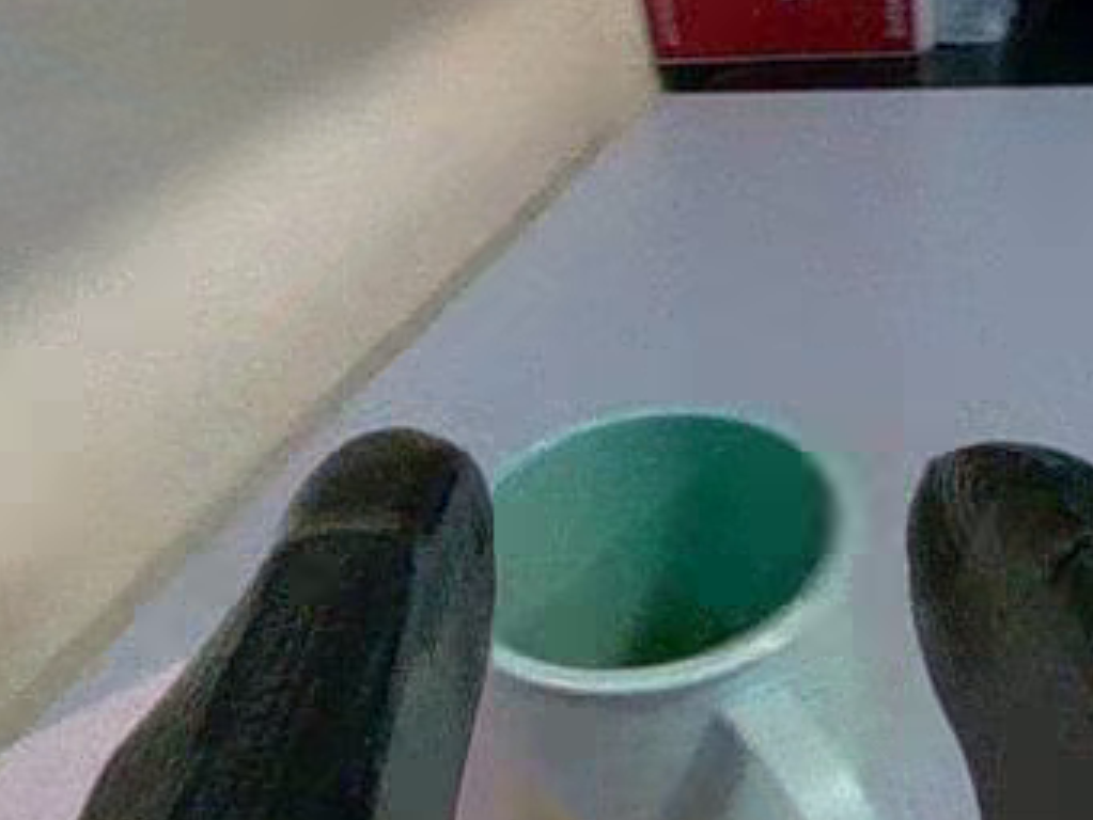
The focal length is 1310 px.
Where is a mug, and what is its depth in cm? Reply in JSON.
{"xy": [693, 719], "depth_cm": 21.9}
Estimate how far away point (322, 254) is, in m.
0.502
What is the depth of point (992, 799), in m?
0.089
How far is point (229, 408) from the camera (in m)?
0.466
